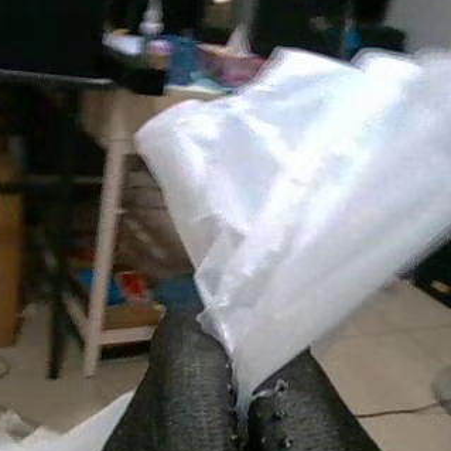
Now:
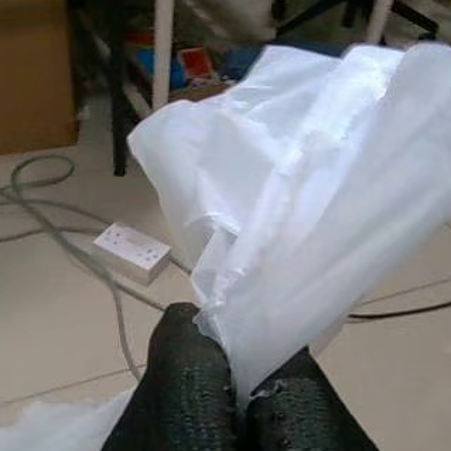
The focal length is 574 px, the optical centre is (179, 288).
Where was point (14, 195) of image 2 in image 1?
out of view
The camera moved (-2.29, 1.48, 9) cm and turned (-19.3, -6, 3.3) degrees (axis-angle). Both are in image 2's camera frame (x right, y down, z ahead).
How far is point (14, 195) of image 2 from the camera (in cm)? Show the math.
In image 1: out of view, so can't triangulate
Depth ≈ 124.0 cm
